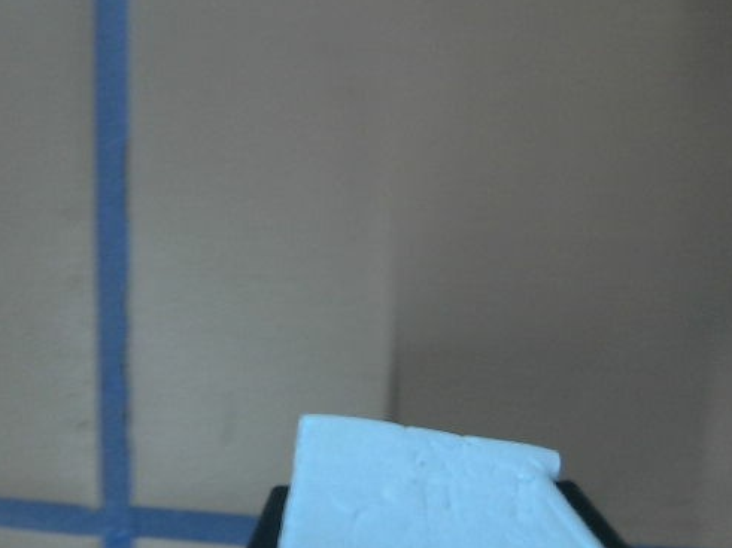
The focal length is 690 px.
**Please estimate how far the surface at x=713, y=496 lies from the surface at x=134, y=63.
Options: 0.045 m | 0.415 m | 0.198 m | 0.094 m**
0.198 m

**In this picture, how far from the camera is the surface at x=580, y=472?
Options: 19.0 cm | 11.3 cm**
19.0 cm

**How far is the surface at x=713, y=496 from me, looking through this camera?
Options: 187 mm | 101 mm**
187 mm

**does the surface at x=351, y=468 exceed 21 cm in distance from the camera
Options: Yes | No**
No

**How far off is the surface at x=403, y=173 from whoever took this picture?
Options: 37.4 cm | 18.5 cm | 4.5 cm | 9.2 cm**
18.5 cm

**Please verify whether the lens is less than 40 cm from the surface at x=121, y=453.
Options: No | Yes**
Yes

